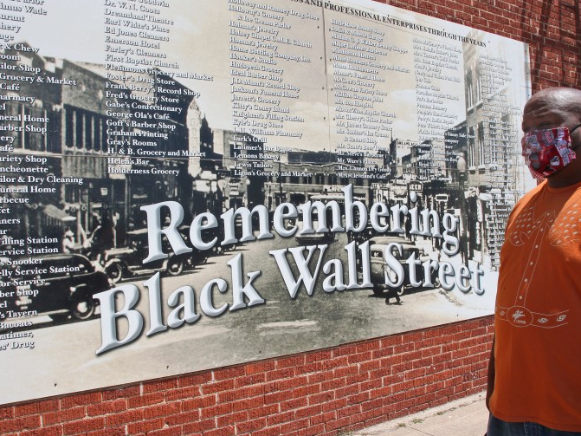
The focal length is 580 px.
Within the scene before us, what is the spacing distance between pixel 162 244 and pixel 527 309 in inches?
99.9

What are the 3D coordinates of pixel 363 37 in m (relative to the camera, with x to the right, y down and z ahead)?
(0.65, -1.61, 5.16)

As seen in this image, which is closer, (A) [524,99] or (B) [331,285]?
(B) [331,285]

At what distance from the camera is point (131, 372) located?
3.75m

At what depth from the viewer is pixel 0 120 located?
343 centimetres

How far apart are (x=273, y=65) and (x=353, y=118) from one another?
0.89 meters

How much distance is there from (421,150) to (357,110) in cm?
88

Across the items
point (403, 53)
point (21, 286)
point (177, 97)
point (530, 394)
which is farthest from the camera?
point (403, 53)

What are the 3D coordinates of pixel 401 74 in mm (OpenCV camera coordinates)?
(1049, -1352, 5459)

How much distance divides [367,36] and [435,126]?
3.77 feet

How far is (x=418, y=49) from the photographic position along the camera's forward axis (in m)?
5.59

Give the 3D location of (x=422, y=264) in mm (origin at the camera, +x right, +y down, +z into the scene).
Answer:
(1253, 442, 5462)

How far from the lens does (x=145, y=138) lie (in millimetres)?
3909

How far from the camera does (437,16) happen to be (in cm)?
580

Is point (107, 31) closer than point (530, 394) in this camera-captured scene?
No

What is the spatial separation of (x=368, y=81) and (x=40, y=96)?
2.81 metres

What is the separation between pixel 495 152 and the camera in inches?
248

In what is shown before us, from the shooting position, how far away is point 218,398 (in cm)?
410

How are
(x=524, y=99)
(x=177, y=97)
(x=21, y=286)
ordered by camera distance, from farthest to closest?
(x=524, y=99) > (x=177, y=97) > (x=21, y=286)

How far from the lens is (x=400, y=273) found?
17.2ft

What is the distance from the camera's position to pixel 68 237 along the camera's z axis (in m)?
3.60

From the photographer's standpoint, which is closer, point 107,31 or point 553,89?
point 553,89

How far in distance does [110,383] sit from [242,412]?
102 centimetres
